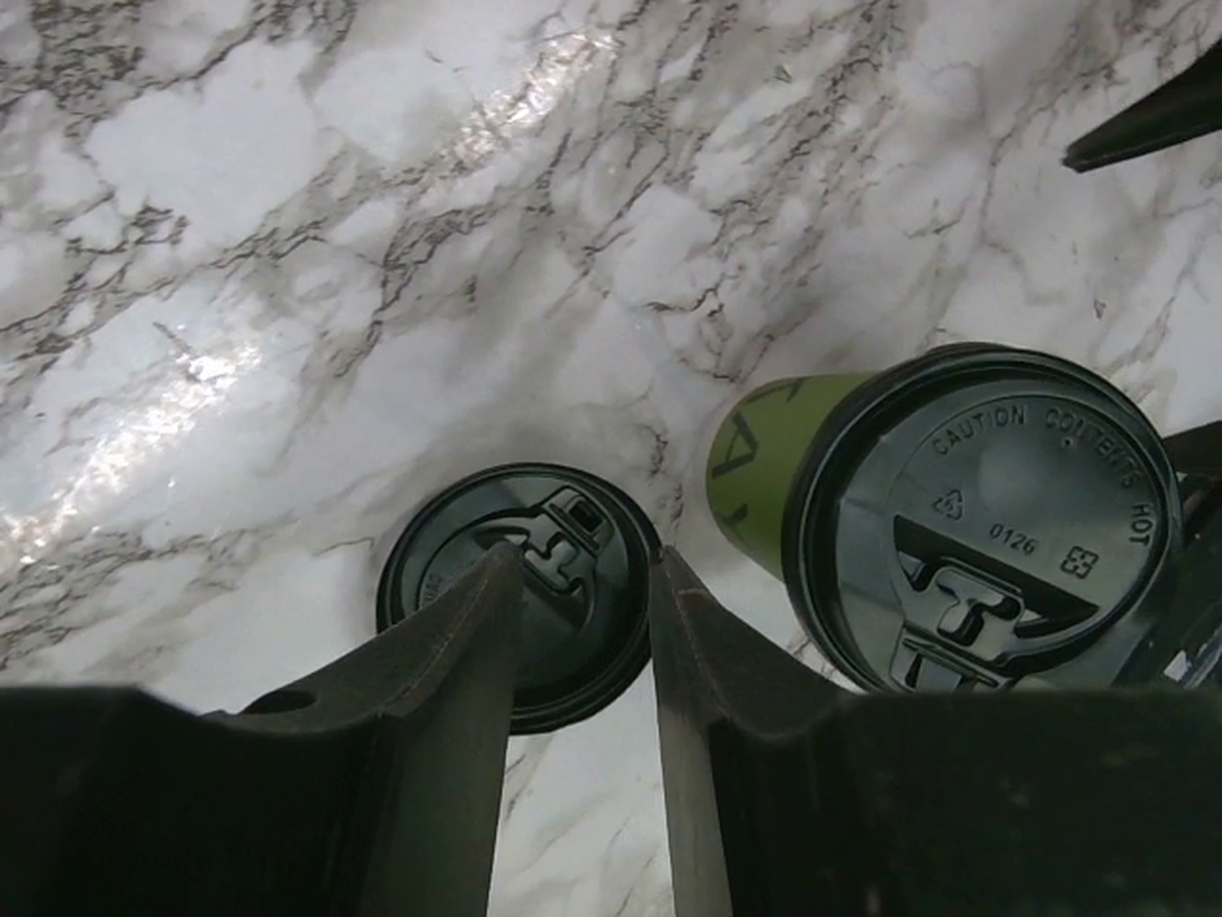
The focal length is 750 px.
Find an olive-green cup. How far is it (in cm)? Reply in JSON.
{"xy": [760, 444], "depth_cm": 21.9}
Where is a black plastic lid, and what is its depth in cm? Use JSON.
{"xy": [587, 543], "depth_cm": 25.1}
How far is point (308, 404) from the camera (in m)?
0.22
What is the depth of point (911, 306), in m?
0.29
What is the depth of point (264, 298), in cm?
21.2
